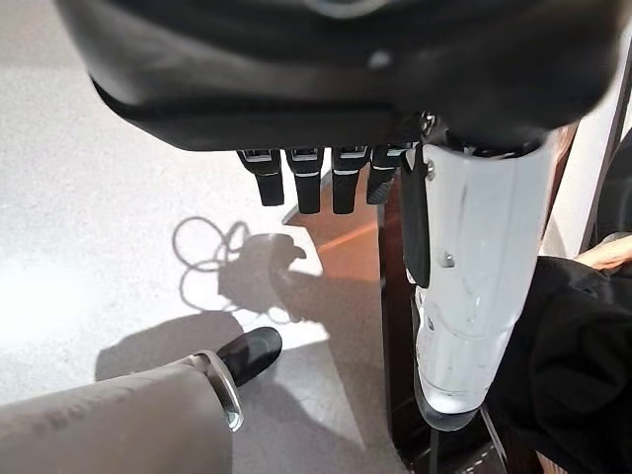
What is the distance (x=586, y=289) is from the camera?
185mm

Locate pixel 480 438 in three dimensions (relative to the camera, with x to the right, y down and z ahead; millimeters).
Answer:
(220, 292, 451)

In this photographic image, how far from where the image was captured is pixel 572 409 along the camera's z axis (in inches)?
6.24

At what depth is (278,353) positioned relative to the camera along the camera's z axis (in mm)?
488

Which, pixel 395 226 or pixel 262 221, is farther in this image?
pixel 262 221

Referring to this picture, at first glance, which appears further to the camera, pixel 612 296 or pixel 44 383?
pixel 44 383

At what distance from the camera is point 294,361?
50.6 centimetres

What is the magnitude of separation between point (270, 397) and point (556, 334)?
42.9cm

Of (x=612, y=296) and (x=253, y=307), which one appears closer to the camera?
(x=612, y=296)

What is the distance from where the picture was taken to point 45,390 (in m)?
0.43

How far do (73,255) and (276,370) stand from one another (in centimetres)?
35.3

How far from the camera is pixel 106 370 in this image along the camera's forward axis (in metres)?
0.45

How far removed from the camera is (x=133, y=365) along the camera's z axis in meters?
0.46

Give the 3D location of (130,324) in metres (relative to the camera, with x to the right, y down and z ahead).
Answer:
(-0.285, 0.135, 0.470)

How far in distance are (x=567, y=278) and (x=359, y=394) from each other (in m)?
0.41

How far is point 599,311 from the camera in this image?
0.15m

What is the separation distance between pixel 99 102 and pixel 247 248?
36.4 centimetres

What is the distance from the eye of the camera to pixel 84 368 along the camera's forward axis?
44.4 centimetres

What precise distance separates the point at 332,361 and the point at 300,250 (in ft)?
0.63

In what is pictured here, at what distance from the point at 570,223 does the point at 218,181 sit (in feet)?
2.60

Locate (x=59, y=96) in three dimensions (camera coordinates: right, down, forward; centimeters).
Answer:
(-45.0, -23.2, 54.1)
